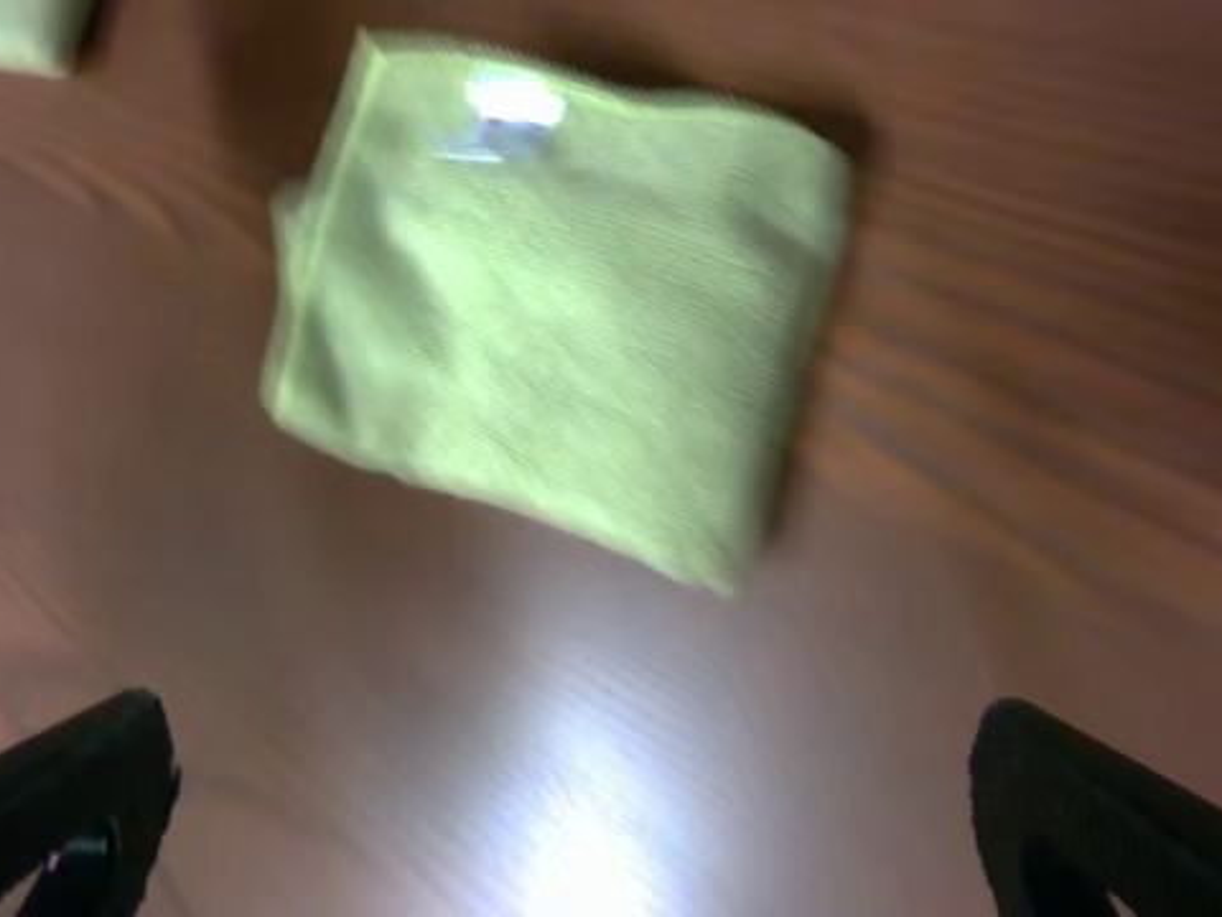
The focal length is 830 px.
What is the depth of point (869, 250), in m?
0.231
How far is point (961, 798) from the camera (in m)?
0.213
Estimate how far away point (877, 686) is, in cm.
22.4
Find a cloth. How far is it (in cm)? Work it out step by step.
Position in the image: (558, 319)
Edges: (485, 504), (603, 84)
Size in pixels = √((603 − 485)² + (504 − 84)²) = 436 px
True size ≈ 12.1 cm
Distance from the camera = focal length × true size / size in pixels = 830 × 12.1 / 436 = 23.0 cm
